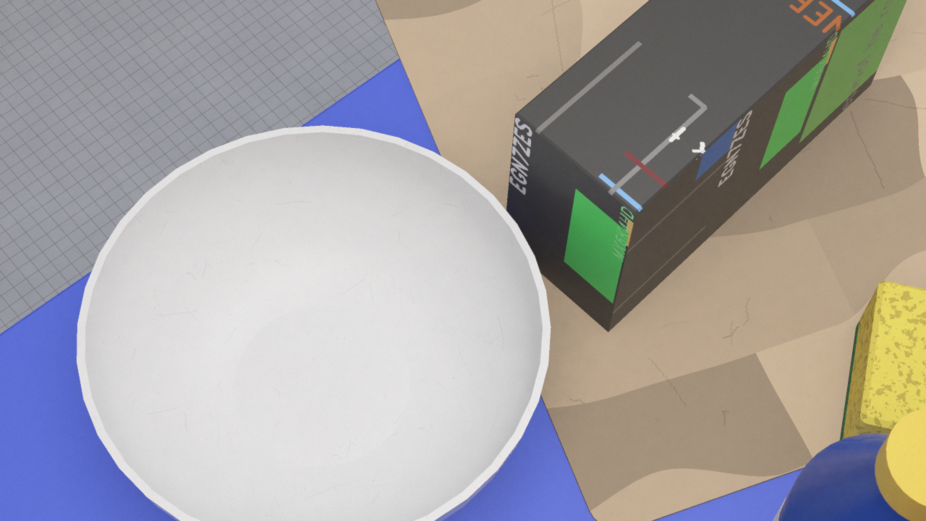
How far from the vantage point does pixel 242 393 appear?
66.6 cm

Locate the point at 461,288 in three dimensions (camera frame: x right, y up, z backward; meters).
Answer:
(0.000, -0.011, -0.673)

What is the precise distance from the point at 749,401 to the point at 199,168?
0.237 m

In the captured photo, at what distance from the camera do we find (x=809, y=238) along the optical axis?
707mm

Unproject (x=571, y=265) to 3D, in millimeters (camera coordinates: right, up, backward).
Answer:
(43, -2, -668)

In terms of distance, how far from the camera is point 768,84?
624 mm

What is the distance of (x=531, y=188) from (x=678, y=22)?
3.31 inches

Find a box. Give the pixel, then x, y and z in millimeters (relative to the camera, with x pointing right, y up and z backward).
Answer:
(678, 133), at (79, 46, -613)

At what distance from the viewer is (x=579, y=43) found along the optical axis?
2.464ft

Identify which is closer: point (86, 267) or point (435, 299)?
point (435, 299)

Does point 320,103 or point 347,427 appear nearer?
point 347,427

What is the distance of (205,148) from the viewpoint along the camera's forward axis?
1505 mm

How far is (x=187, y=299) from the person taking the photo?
0.671 metres

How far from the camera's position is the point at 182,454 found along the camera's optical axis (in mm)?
642

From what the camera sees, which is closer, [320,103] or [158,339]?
[158,339]

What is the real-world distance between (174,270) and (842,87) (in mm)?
287

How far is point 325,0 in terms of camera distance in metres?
1.584

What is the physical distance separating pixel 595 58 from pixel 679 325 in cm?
12.4
